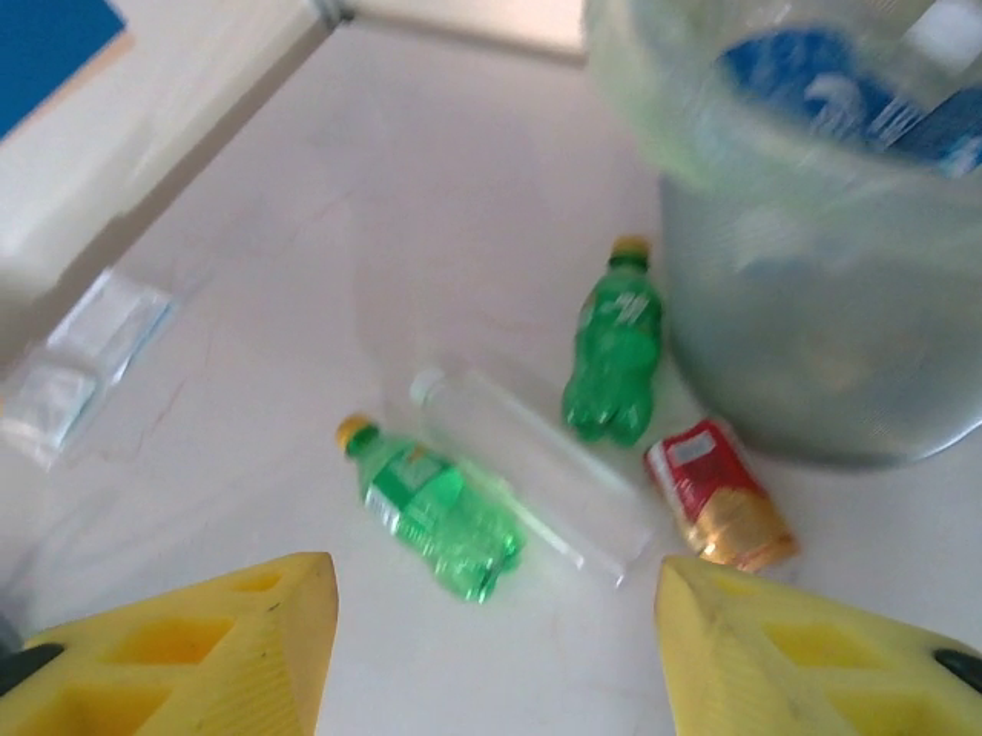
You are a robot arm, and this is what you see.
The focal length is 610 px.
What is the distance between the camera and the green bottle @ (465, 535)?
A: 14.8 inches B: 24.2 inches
A: 14.8 inches
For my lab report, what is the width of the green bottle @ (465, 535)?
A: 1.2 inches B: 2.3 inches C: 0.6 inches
B: 2.3 inches
